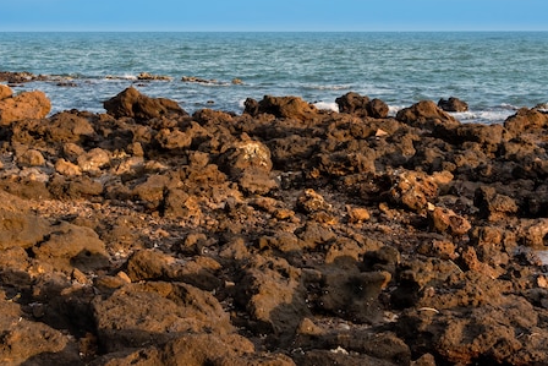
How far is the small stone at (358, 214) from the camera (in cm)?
1003.9
